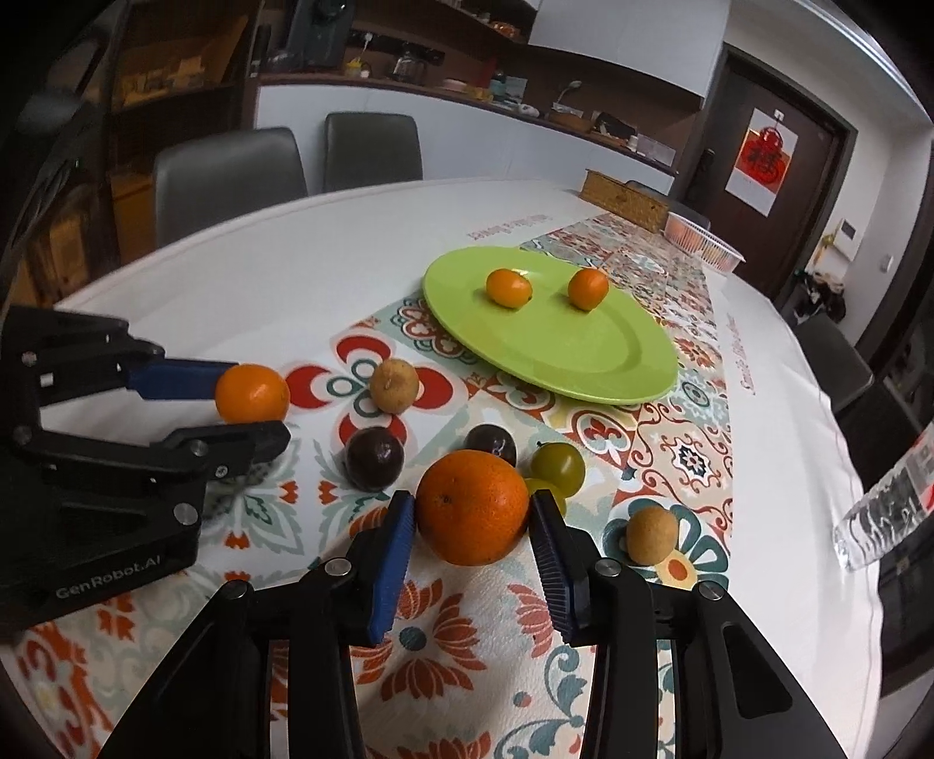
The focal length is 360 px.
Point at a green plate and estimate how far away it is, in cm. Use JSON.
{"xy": [611, 354], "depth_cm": 27.2}
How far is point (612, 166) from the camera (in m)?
1.507
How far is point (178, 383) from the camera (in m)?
0.110
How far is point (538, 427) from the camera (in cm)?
20.6
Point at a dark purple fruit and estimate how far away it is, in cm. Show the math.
Pixel: (374, 457)
Endpoints: (374, 427), (374, 491)
Size in pixels = 491 - 427 = 64 px
Actual size ~ 2.8 cm
Distance = focal length * actual size / size in pixels = 360 * 2.8 / 64 = 15.7 cm
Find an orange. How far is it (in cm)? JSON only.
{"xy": [471, 499], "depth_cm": 10.7}
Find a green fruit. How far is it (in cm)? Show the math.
Pixel: (556, 462)
Endpoints: (537, 450), (584, 481)
Size in pixels = sqrt((584 - 537)**2 + (481 - 450)**2) = 56 px
Actual size ~ 2.7 cm
Distance = focal length * actual size / size in pixels = 360 * 2.7 / 56 = 17.4 cm
